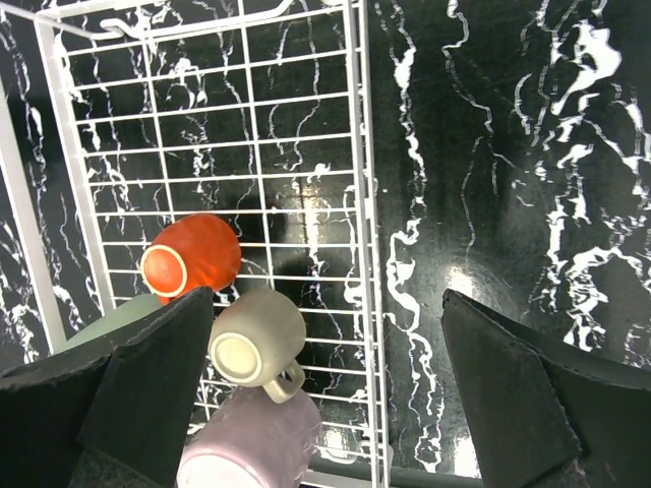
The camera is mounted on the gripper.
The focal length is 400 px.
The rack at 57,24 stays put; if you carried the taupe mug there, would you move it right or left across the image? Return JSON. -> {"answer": "left"}
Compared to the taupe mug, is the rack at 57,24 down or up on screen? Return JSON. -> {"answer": "up"}
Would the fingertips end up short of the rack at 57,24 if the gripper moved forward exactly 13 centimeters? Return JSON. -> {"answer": true}
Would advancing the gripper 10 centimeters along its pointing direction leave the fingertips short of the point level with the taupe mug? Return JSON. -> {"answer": false}
